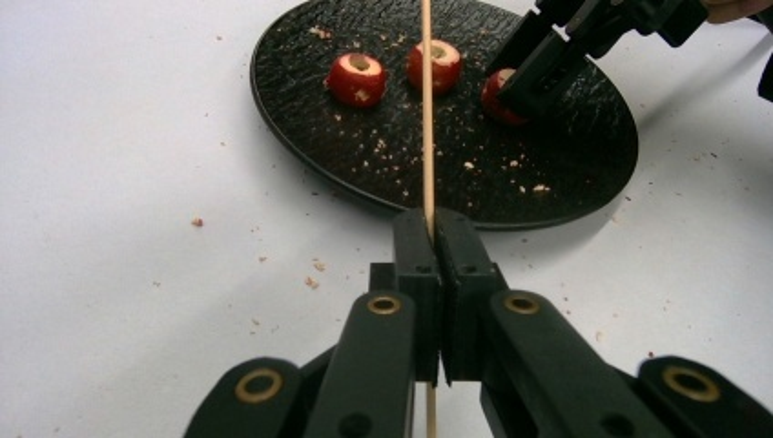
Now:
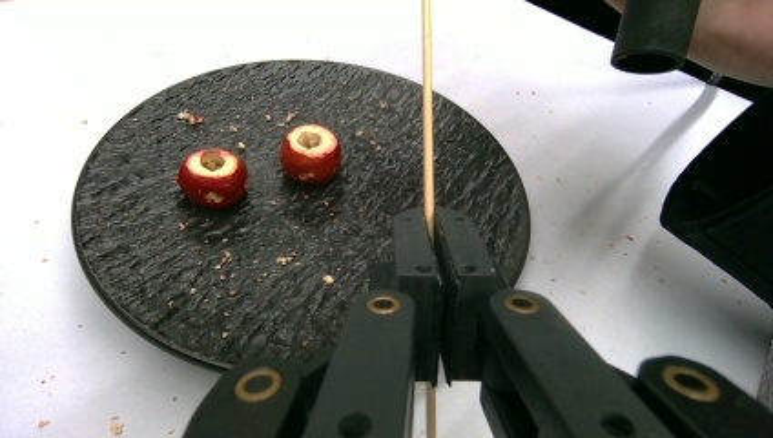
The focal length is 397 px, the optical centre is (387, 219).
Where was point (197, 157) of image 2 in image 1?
[347, 58]
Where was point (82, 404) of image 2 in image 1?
[287, 248]
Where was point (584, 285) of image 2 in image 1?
[678, 189]
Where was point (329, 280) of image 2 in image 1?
[469, 166]
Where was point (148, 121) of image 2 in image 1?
[288, 33]
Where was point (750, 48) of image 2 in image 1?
out of view
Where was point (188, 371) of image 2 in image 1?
[363, 231]
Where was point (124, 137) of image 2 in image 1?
[273, 44]
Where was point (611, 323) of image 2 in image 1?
[706, 219]
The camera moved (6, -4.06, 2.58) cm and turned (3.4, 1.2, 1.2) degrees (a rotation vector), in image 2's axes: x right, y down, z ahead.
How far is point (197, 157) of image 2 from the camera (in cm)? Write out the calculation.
In image 1: (347, 58)
Lens distortion: small
Corrected for the turn = (347, 58) rotated by (-3.4, -1.2, -1.2) degrees = (336, 85)
Parallax in x = 336 - 197 = 139 px
Pixels from centre = 336 - 387 = -51 px
Depth = (focal length × move right - pixels from centre × move ahead) / parallax = (397 × 6 - (-51) × 2.58) / 139 = (2382 - (-131.58)) / 139 = 2513.58 / 139 = 18.1 cm
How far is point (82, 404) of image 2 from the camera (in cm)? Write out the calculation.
In image 1: (287, 248)
Lens distortion: small
Corrected for the turn = (287, 248) rotated by (-3.4, -1.2, -1.2) degrees = (278, 274)
Parallax in x = 278 - 82 = 196 px
Pixels from centre = 278 - 387 = -109 px
Depth = (focal length × move right - pixels from centre × move ahead) / parallax = (397 × 6 - (-109) × 2.58) / 196 = (2382 - (-281.22)) / 196 = 2663.22 / 196 = 13.6 cm
